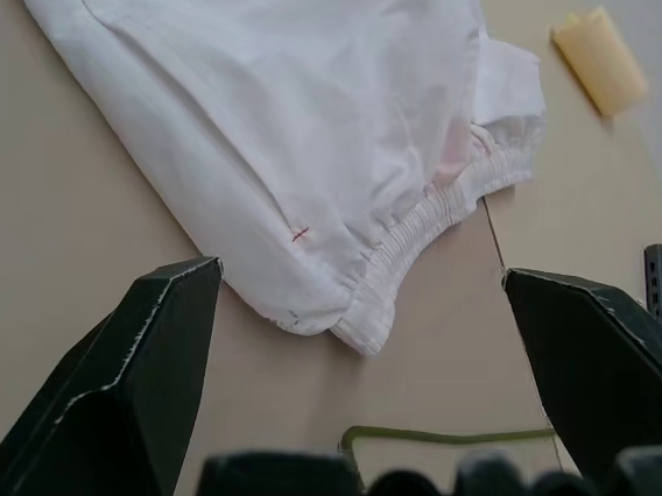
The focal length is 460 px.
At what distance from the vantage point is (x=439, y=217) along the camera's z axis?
0.256 m

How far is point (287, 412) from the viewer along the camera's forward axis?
174 mm

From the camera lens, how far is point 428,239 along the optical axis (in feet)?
0.818

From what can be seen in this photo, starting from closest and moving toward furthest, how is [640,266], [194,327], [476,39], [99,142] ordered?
[194,327] → [99,142] → [476,39] → [640,266]

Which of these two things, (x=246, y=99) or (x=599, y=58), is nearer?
(x=246, y=99)

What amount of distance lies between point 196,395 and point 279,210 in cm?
10.3

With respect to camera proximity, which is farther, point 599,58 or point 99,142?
point 599,58

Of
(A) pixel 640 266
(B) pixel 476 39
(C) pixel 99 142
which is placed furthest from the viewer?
(A) pixel 640 266

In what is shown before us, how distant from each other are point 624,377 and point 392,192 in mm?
166

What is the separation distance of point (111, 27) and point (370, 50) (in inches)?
4.81

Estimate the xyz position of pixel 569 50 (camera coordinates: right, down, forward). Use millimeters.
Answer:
(258, -214, 493)

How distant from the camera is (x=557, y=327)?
0.259 ft

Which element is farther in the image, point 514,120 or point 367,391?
point 514,120

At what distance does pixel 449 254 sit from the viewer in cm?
26.8

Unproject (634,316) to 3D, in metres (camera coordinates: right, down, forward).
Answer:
(0.044, 0.010, 0.066)

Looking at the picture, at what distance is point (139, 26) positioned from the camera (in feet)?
0.568

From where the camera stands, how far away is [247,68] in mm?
181

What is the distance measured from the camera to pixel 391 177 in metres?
0.223

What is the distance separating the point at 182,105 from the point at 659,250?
0.485 metres

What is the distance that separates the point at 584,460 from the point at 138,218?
151 millimetres

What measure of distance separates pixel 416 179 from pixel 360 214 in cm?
4.9

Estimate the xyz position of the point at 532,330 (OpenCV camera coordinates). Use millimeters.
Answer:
(39, 16, 89)

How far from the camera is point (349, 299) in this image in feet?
0.636
